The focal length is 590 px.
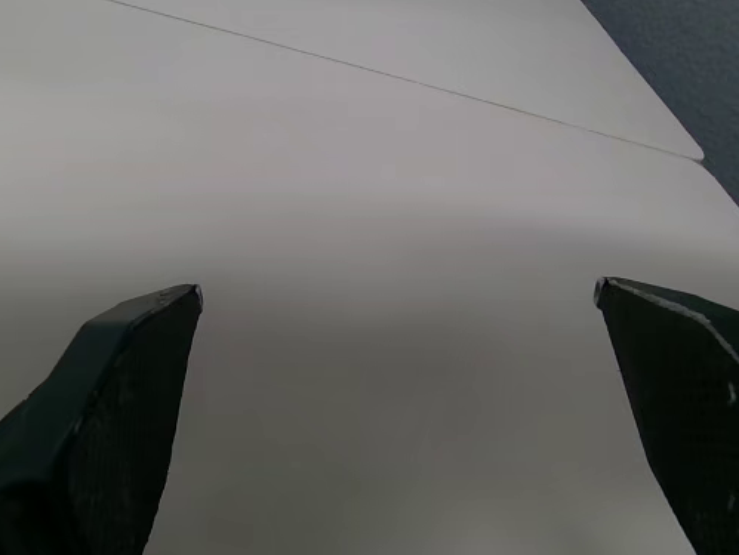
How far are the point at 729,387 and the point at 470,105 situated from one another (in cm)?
23.0

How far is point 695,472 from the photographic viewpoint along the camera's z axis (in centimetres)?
7.7

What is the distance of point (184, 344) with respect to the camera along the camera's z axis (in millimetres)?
93

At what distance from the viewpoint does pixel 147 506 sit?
7.6cm

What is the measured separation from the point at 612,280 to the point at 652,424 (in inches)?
0.96

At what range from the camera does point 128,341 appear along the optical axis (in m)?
0.071

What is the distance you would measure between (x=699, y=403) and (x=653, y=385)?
0.43 inches

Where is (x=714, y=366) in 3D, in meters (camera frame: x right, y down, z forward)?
(0.042, 0.011, 0.073)

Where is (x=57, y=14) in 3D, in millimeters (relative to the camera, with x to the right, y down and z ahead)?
(-129, -109, 228)

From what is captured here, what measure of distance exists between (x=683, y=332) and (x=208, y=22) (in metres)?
0.242

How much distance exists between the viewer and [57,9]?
0.229 m

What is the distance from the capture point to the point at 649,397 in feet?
0.289

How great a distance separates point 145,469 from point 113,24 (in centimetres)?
21.9

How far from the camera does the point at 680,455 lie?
8.1 cm

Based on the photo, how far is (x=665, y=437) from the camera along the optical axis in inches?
3.32

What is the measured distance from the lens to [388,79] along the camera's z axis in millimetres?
271

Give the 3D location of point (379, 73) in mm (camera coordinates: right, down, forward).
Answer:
(5, -95, 268)
